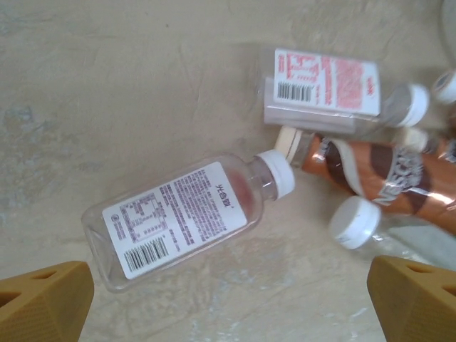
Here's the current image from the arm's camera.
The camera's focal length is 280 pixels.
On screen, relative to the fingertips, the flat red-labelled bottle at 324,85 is higher.
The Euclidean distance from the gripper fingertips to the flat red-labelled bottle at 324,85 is 19 cm.
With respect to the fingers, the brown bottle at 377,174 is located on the right.
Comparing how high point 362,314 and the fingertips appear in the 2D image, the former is lower.
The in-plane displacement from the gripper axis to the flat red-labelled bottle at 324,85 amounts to 8 cm to the right and 3 cm up.
